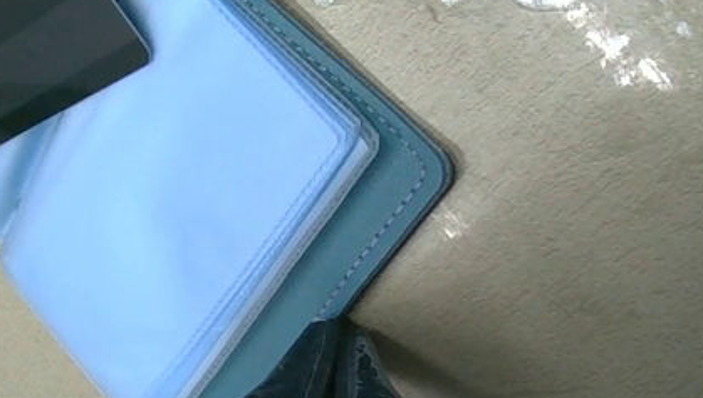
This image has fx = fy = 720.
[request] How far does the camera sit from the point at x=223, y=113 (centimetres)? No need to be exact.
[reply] 14 cm
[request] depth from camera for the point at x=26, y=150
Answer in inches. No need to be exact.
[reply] 7 in
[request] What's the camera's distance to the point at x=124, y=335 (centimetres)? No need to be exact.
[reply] 17 cm
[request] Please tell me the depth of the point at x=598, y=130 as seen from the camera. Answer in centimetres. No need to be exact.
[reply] 12 cm
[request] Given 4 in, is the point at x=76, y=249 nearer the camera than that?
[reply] nope
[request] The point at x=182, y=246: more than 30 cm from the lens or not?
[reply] nope
